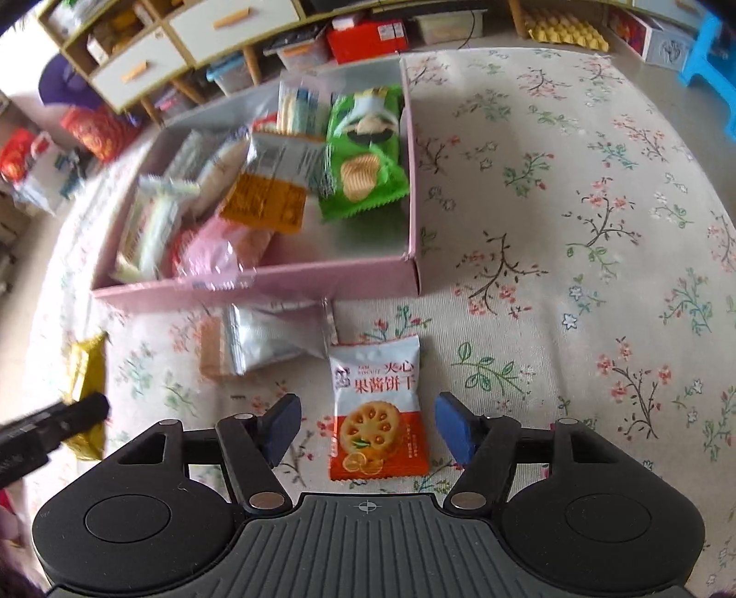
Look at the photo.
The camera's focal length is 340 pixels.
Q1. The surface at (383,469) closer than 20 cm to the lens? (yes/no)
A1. Yes.

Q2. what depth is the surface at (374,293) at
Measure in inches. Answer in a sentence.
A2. The z-distance from the camera to the surface at (374,293) is 7.5 in.

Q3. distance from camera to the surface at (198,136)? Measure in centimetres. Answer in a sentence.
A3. In this image, the depth of the surface at (198,136) is roughly 25.7 cm.

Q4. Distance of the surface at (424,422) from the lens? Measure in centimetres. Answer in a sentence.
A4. The range from the camera to the surface at (424,422) is 16.7 cm.

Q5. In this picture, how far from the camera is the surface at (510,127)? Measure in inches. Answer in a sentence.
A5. From the viewpoint of this photo, the surface at (510,127) is 8.7 in away.

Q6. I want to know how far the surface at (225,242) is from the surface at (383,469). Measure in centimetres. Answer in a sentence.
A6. In the real scene, the surface at (225,242) and the surface at (383,469) are separated by 14.1 cm, point to point.

